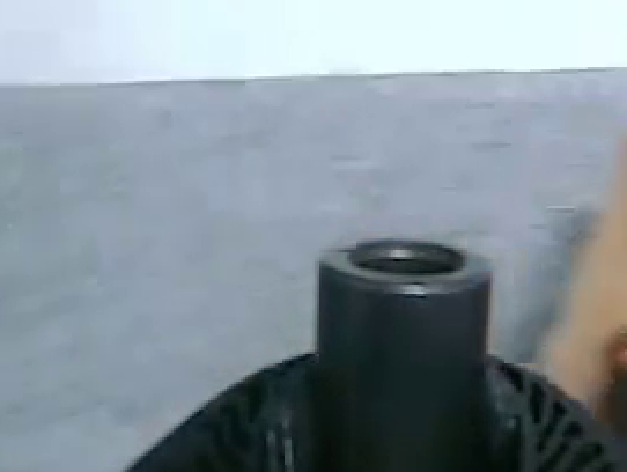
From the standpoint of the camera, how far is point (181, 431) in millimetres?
110

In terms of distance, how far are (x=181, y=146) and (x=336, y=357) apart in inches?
13.96

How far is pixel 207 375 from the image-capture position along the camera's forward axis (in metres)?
0.33

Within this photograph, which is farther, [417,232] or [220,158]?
[220,158]

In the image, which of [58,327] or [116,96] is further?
[116,96]

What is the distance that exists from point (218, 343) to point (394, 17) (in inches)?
7.91

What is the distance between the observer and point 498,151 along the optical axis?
0.41 metres

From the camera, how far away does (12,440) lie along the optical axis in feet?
1.07

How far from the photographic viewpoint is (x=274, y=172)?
1.404ft

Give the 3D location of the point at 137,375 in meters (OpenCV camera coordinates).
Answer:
(-0.054, 0.043, 0.340)

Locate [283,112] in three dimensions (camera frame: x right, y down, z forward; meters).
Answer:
(-0.013, -0.055, 0.470)

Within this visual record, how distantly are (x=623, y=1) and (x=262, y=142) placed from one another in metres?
0.17

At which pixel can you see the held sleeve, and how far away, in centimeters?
(401, 320), 11.1 centimeters

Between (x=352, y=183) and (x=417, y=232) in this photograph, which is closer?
(x=417, y=232)

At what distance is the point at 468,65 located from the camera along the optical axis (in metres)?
0.48

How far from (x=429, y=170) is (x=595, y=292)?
141 mm

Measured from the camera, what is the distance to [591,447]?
0.352ft

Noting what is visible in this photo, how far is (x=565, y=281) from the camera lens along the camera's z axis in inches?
13.02
